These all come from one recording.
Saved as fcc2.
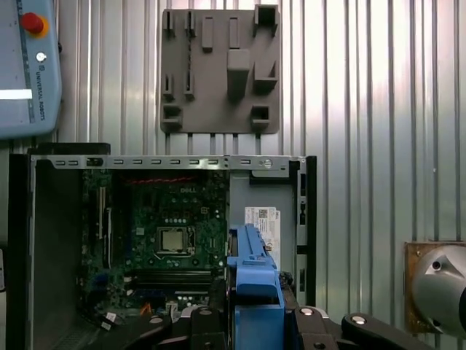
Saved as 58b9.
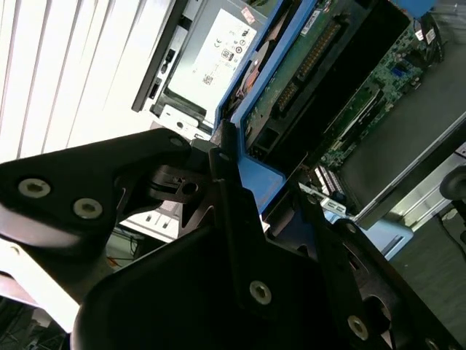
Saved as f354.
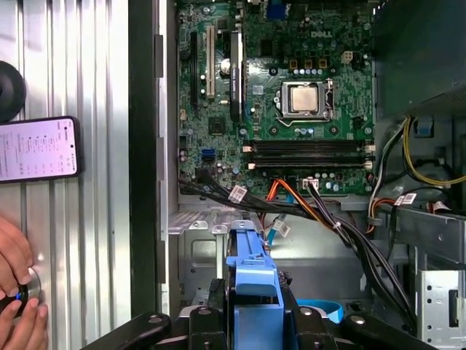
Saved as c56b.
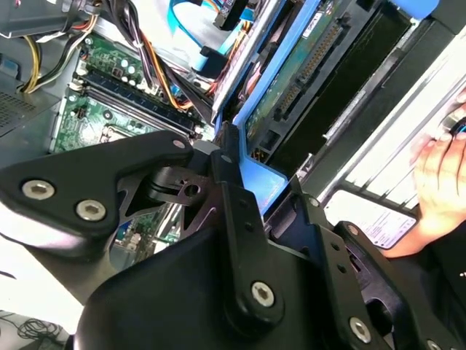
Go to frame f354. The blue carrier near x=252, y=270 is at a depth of 12.6 cm.
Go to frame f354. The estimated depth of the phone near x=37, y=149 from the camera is 37.0 cm.
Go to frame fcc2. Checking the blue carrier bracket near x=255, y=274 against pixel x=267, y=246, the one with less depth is the blue carrier bracket near x=255, y=274.
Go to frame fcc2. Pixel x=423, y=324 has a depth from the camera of 49.6 cm.
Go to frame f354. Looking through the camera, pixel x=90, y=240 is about 38.3 cm away.
